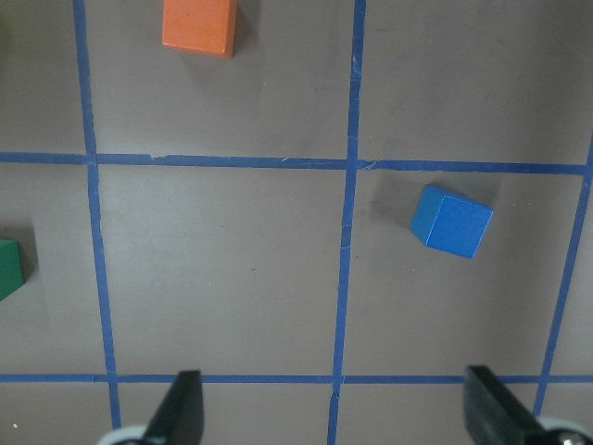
Q: As the gripper's camera sees it, which way, up or down, to aim at the blue block?
A: Direction: up.
Q: Is the blue block beyond where the jaws end up after a 31 centimetres advance along their pointing direction?
A: No.
Q: Sideways distance, fingertips to the blue block?
A: From here, 12.0 centimetres right.
